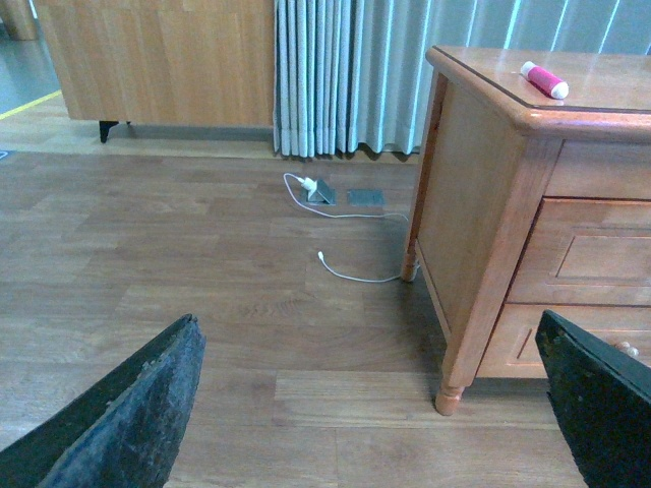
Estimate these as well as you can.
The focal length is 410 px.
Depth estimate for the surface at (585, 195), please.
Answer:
42.9 cm or so.
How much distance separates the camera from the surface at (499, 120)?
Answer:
I'd say 45.1 cm.
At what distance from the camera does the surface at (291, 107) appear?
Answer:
I'd say 141.2 cm.
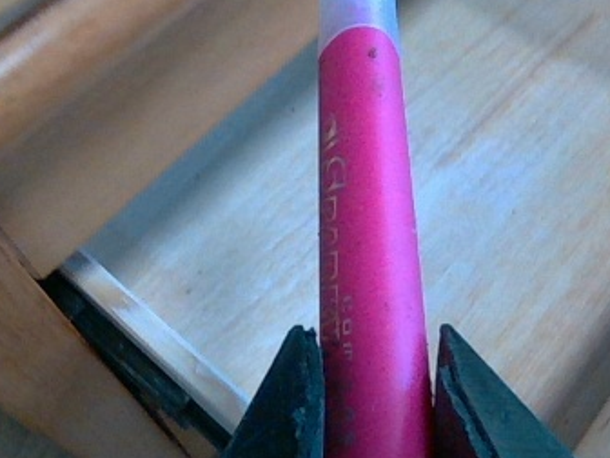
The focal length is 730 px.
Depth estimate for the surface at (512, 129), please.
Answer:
37.8 cm or so.
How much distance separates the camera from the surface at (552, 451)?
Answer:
I'd say 7.3 cm.
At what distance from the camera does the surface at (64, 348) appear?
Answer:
I'd say 24.8 cm.
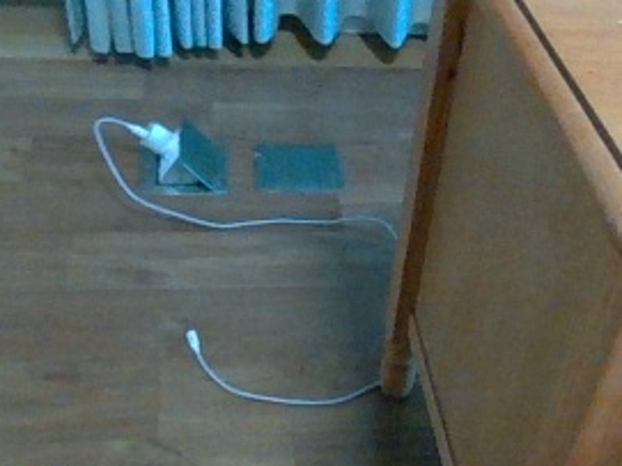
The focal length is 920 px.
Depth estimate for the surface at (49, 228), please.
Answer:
112.6 cm or so.
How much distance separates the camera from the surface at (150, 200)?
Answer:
I'd say 118.0 cm.
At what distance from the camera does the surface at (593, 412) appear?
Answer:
I'd say 41.5 cm.
